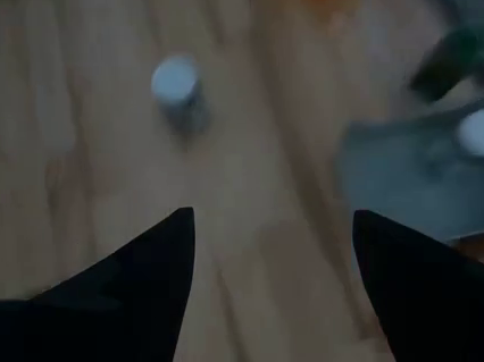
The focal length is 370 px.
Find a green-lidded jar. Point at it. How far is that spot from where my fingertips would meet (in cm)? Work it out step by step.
Where the fingertips would meet: at (282, 223), depth ≈ 10.9 cm
Green-lidded jar: at (455, 57), depth ≈ 38.2 cm
Forward = object depth − fingertip depth = 38.2 − 10.9 = 27.3 cm
Right of the fingertips ≈ 20.6 cm
Down from the fingertips ≈ -12.6 cm
Distance = √(forward² + right² + down²) = √(27.3² + 20.6² + (-12.6)²) = 36.4 cm
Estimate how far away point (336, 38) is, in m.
0.52
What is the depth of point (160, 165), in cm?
46.8
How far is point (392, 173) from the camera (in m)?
0.45
